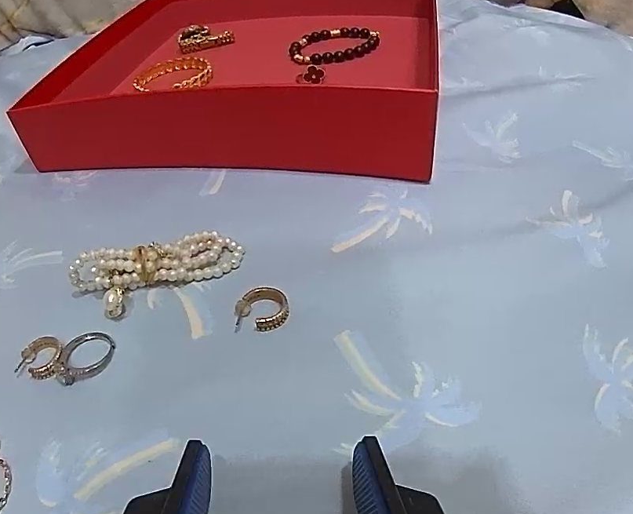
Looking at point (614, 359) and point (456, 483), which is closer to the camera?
point (456, 483)

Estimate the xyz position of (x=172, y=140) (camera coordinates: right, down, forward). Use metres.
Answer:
(-0.073, -0.062, 0.240)

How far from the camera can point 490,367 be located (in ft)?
0.490

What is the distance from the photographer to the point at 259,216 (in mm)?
216

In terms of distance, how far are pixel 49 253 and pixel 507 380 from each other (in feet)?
0.668

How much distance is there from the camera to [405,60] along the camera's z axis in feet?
1.063

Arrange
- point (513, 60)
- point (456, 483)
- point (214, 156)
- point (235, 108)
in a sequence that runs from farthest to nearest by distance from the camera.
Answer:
1. point (513, 60)
2. point (214, 156)
3. point (235, 108)
4. point (456, 483)

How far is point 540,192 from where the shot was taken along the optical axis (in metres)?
0.226

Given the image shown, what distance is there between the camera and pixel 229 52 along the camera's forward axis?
36.2 centimetres

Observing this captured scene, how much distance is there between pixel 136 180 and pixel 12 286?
8.9cm

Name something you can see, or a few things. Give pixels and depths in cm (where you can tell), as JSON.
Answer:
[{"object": "pearl bracelet", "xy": [157, 264]}, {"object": "gold hoop earring", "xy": [264, 308]}, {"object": "red tray", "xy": [231, 134], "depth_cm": 23.1}]

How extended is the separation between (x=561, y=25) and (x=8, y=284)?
47.0 cm

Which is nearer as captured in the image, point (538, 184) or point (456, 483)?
point (456, 483)

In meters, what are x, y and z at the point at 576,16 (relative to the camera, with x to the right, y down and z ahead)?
(0.278, -0.268, 0.423)

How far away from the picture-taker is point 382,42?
0.349 meters

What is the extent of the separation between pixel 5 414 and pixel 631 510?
208mm

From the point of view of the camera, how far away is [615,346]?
0.153 metres

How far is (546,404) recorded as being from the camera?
137 mm
